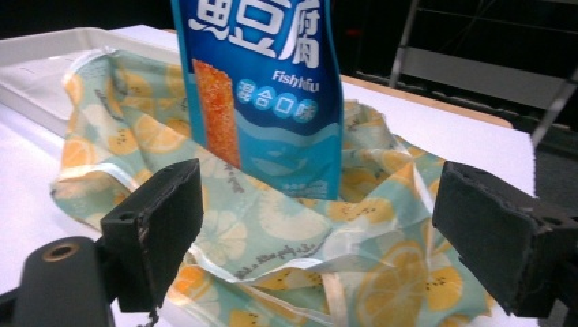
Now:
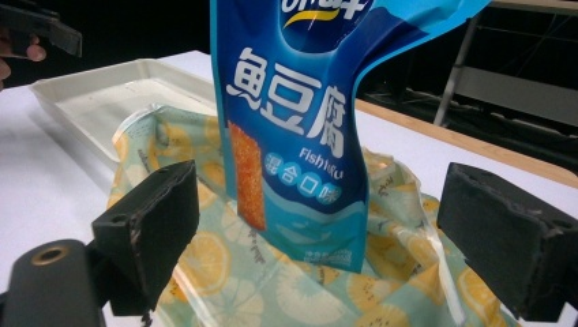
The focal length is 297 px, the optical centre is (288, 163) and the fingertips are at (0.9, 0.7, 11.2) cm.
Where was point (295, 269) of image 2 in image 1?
[275, 193]
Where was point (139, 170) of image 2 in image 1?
[99, 110]
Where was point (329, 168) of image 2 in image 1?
[304, 84]
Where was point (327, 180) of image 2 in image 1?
[303, 98]
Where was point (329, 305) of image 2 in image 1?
[312, 221]
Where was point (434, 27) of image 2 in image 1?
out of view
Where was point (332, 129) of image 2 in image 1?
[305, 42]
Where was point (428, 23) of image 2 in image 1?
out of view
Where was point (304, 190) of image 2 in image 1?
[280, 111]
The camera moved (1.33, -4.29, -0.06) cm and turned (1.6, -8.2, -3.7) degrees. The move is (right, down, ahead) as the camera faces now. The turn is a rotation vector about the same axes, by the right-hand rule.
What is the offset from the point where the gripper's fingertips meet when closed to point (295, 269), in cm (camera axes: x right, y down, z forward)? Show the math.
Same point in image 1: (275, 193)
Lens distortion: small
Corrected for the turn = (275, 193) rotated by (-1.6, 8.2, 3.7) degrees = (315, 202)
Shift in y = 202 − 269 = -67 px
Pixels from centre = 202 − 163 = 39 px
Depth = (focal length × move down − pixels from centre × move ahead) ÷ shift = (297 × (-4.29) − 39 × (-0.06)) ÷ (-67) = (-1274.13 − (-2.34)) ÷ (-67) = -1271.79 ÷ (-67) = 19.0 cm
Right of the camera = (x − centre x) × depth ÷ focal length = (295 − 288) × 19.0 ÷ 297 = 0.4 cm
Down from the camera = (y − centre y) × depth ÷ focal length = (269 − 163) × 19.0 ÷ 297 = 6.8 cm
Offset = (right, down, depth) − fingertips = (0.4, 6.8, 19.0) − (0.9, 0.7, 11.2) = (-0.5, 6.1, 7.8) cm
Between the fingers? no
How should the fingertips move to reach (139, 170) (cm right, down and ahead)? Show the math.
Same point in image 1: (99, 110)
Lens distortion: small
Corrected for the turn = (99, 110) rotated by (-1.6, 8.2, 3.7) degrees = (158, 112)
Shift in y = 112 − 170 = -58 px
Pixels from centre = 112 − 163 = -51 px
Depth = (focal length × move down − pixels from centre × move ahead) ÷ shift = (297 × (-4.29) − (-51) × (-0.06)) ÷ (-58) = (-1274.13 − 3.06) ÷ (-58) = -1277.19 ÷ (-58) = 22.0 cm
Right of the camera = (x − centre x) × depth ÷ focal length = (139 − 288) × 22.0 ÷ 297 = -11.0 cm
Down from the camera = (y − centre y) × depth ÷ focal length = (170 − 163) × 22.0 ÷ 297 = 0.5 cm
Offset = (right, down, depth) − fingertips = (-11.0, 0.5, 22.0) − (0.9, 0.7, 11.2) = (-11.9, -0.2, 10.8) cm
Between the fingers? no
